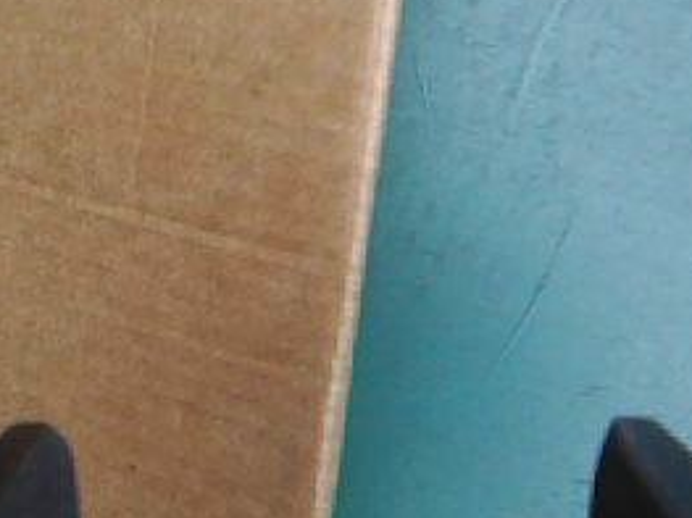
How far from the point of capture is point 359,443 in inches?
11.83

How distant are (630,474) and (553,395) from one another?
7.58 inches

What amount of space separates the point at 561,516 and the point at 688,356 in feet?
0.151

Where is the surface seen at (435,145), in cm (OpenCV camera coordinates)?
(2.1, -2.6, 29.9)

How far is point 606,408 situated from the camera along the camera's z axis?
0.298 m

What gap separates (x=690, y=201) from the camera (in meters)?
0.297

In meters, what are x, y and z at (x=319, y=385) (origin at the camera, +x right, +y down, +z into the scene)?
(-0.004, 0.017, 0.181)

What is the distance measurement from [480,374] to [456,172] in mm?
47

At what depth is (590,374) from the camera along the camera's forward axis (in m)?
0.298

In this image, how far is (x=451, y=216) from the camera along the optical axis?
299mm

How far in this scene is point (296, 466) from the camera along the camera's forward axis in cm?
18.3

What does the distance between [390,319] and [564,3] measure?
0.083 meters

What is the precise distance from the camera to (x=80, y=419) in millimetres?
211

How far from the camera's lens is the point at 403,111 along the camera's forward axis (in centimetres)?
29.9

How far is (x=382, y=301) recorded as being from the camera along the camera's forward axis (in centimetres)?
30.0

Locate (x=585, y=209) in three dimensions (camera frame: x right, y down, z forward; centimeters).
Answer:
(5.4, -1.2, 29.8)
